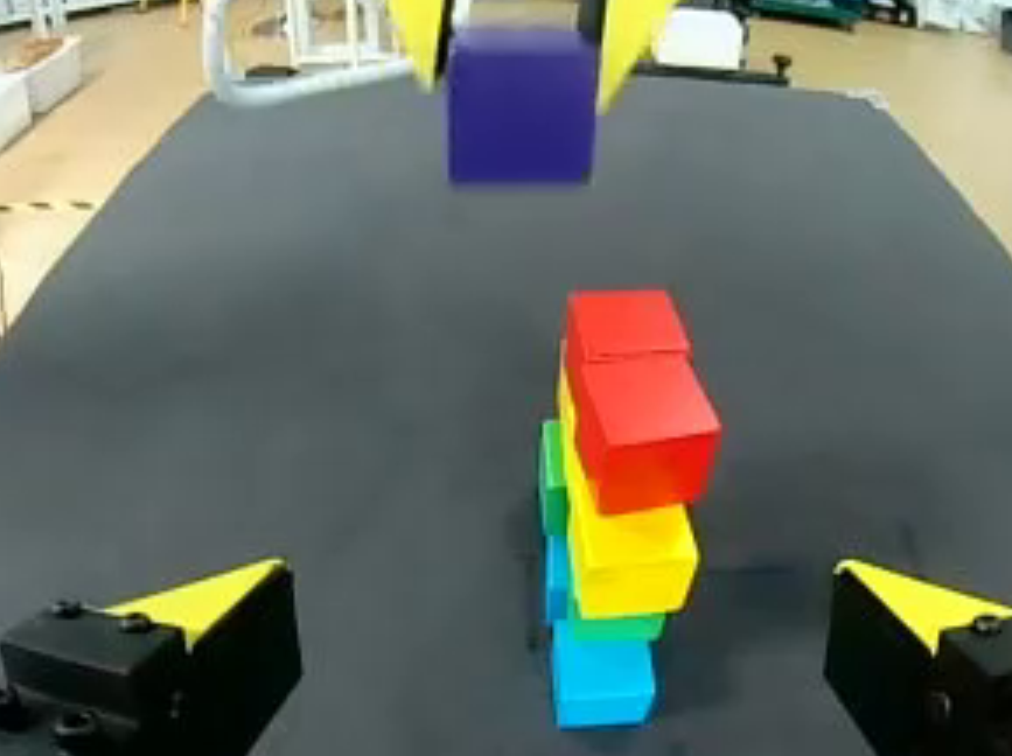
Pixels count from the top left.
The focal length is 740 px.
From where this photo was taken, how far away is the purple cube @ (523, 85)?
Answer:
I'd say 14.6 centimeters.
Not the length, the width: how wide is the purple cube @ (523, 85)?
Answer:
Maybe 3.0 centimeters.
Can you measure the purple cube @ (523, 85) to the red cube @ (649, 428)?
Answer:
Around 9.1 centimeters.
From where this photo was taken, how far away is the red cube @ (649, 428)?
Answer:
Estimated at 18.7 centimeters.
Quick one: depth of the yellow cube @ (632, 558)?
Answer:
It's about 19.2 centimeters away.
